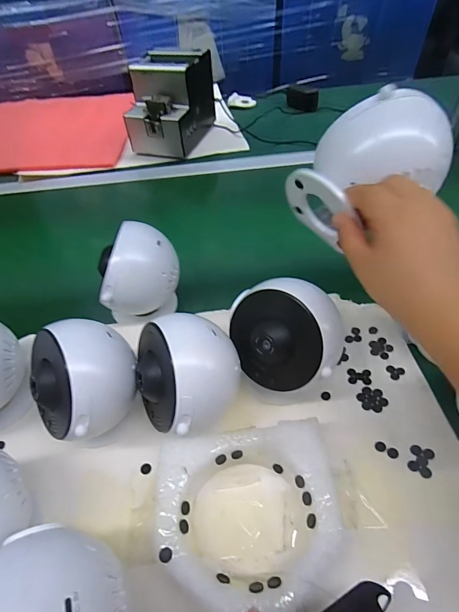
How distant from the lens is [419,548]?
0.285m

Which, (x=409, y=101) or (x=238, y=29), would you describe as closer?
(x=409, y=101)

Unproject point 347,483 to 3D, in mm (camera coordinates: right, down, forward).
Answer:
(107, 162, 316)

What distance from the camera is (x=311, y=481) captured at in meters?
0.287

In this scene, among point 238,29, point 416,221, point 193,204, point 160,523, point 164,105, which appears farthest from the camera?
point 193,204

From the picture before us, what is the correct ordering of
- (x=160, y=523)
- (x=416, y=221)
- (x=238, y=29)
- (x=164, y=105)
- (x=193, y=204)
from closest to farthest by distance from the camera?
(x=416, y=221)
(x=160, y=523)
(x=164, y=105)
(x=238, y=29)
(x=193, y=204)

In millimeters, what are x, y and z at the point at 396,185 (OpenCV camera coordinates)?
(113, -81, 248)

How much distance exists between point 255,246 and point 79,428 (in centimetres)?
103.3

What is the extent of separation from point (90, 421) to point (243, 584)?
16.9 cm

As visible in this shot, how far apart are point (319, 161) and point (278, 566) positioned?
34.4cm

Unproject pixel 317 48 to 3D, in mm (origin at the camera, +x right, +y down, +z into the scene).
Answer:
(238, -701, 1015)

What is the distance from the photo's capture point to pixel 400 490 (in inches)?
12.38

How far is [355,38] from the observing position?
1.007 m

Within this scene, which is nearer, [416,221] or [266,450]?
[416,221]

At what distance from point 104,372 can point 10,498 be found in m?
0.109

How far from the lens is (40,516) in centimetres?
29.8

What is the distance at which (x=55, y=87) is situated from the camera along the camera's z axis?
3.238ft

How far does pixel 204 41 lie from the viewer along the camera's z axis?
974mm

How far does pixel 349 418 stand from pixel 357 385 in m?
0.041

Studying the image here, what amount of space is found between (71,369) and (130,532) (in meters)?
0.156

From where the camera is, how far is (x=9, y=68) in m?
0.929

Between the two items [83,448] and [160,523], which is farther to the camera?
[83,448]

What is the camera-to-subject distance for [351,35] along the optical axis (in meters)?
1.004
